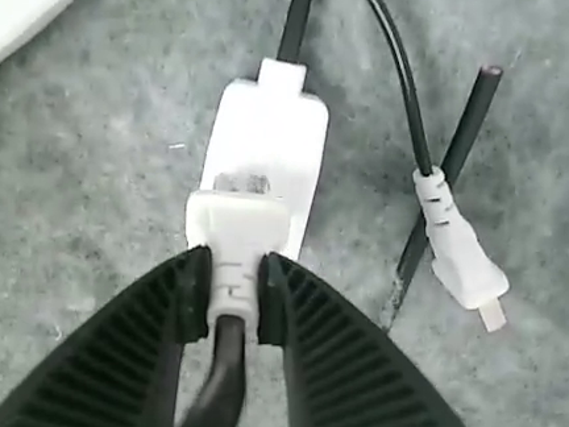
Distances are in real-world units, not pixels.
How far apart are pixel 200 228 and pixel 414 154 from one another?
6.8 cm

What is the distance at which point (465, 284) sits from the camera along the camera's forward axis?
6.46 inches

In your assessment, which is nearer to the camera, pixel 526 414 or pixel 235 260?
pixel 235 260

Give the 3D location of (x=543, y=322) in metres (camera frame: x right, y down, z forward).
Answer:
(0.081, 0.034, 0.191)

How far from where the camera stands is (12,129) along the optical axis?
16.5 cm

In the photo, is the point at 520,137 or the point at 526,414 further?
the point at 526,414

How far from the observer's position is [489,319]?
0.588 feet

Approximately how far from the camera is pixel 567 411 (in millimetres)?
202

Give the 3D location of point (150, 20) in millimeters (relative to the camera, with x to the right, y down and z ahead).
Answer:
(-36, -52, 156)

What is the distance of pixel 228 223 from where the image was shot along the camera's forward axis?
0.138 metres

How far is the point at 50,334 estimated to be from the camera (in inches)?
7.34

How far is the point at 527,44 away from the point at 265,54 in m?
0.072

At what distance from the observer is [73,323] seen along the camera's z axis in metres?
0.186

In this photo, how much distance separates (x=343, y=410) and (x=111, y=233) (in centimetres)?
10.7

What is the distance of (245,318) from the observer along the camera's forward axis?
0.125 metres

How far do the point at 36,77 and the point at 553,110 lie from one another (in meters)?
0.145

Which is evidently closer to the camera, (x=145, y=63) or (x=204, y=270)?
(x=204, y=270)

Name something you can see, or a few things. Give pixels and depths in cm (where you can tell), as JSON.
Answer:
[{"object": "white two-prong plug", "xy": [235, 223], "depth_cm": 13.8}, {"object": "black cord stub", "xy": [464, 129]}, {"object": "small white connector", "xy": [457, 256], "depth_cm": 16.5}, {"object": "white outlet socket", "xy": [270, 136], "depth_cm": 15.4}]
